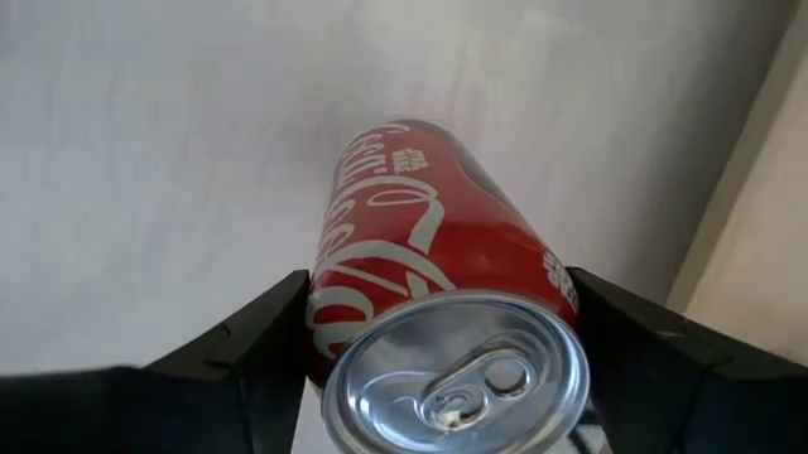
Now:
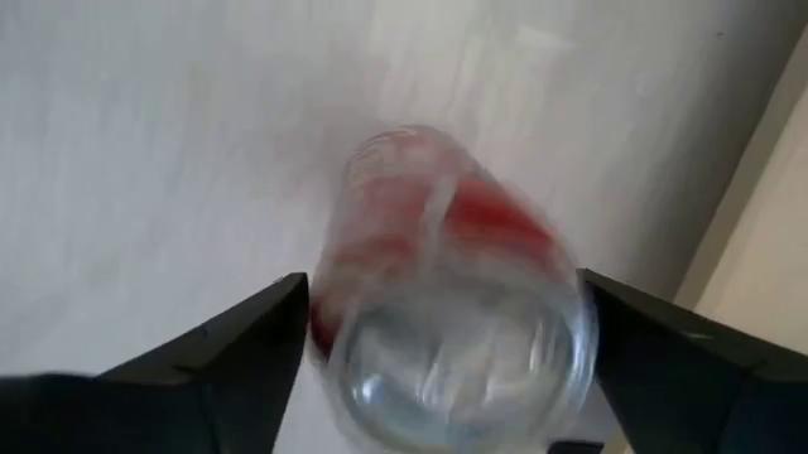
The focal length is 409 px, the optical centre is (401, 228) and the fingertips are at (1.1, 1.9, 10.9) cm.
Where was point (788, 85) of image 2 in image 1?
[789, 50]
